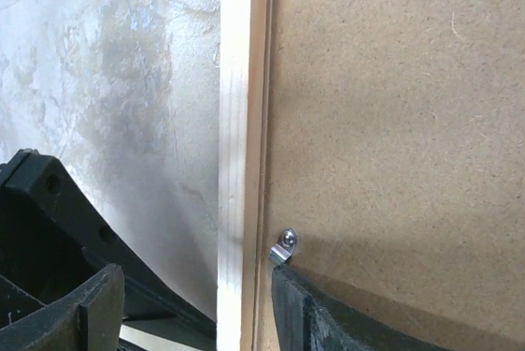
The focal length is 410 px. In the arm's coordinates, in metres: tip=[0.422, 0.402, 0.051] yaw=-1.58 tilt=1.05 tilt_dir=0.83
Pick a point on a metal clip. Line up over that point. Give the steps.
Metal clip: at (283, 245)
Where the gripper would land: (231, 263)
Gap right in the picture: about 0.018 m
Gap up in the picture: about 0.010 m
Picture right, in the arm's axes = (cos(yaw), sin(yaw)) = (cos(-1.58), sin(-1.58)) = (-0.009, -1.000)
Picture up, in the arm's axes = (-sin(yaw), cos(yaw)) = (1.000, -0.009)
Move = gap right * picture right + gap up * picture up = 0.018 * (-0.009, -1.000) + 0.010 * (1.000, -0.009) = (0.010, -0.018) m
Goal = tip + move = (0.422, 0.402) + (0.010, -0.018) = (0.432, 0.384) m
Length of the move = sqrt(0.010^2 + (-0.018)^2) = 0.021 m
Lined up before moving (within 0.02 m)? 0.021 >= 0.02, so no
